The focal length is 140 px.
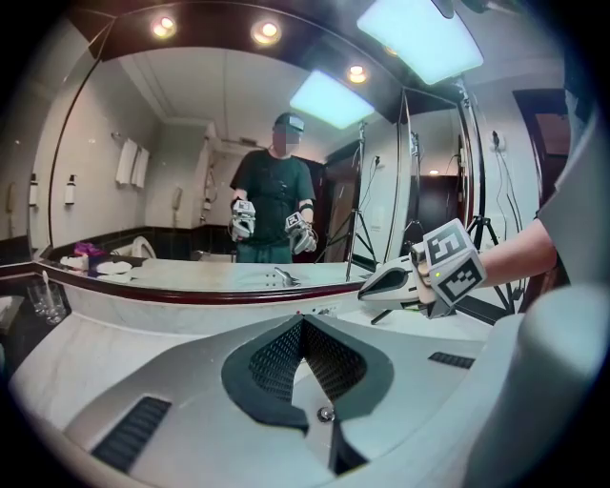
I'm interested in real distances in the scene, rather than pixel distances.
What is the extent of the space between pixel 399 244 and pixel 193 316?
0.795m

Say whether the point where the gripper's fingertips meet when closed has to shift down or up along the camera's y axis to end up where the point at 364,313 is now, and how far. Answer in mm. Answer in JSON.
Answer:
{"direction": "down", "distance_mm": 224}

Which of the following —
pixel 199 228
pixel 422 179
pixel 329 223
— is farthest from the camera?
pixel 329 223

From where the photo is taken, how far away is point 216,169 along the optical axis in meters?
1.745

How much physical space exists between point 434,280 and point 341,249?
1374mm

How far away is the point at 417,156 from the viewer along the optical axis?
689 mm

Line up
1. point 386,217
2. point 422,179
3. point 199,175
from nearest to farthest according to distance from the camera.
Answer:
1. point 422,179
2. point 386,217
3. point 199,175

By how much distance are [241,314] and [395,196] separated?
1.079 m

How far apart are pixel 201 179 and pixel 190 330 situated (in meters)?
1.827

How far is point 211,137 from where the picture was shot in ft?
4.359

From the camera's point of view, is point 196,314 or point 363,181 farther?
point 363,181

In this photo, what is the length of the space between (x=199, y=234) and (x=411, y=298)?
2.222 metres

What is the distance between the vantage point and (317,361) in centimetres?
8.3

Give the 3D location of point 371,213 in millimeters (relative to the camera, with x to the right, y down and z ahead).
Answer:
(522, -215, 1023)

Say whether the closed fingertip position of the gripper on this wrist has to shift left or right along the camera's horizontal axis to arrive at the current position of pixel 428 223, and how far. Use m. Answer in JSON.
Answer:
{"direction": "right", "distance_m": 0.736}

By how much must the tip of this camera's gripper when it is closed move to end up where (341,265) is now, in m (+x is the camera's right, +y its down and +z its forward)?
(0.308, 0.136, 1.023)

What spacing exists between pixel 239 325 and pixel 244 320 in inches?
0.78

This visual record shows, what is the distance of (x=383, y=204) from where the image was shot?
94.0cm

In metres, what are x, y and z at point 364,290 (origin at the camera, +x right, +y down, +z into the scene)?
(0.111, 0.087, 0.239)

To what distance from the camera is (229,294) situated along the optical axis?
11.97 inches

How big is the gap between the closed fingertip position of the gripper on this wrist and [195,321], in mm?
342

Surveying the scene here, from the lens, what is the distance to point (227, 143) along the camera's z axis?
5.420 feet

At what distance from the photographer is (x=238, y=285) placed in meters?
0.607

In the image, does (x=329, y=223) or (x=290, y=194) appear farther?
(x=329, y=223)

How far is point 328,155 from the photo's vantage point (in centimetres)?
196.4

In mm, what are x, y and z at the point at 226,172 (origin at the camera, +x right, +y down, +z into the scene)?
(-1105, -1005, 1827)

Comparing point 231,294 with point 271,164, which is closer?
point 231,294
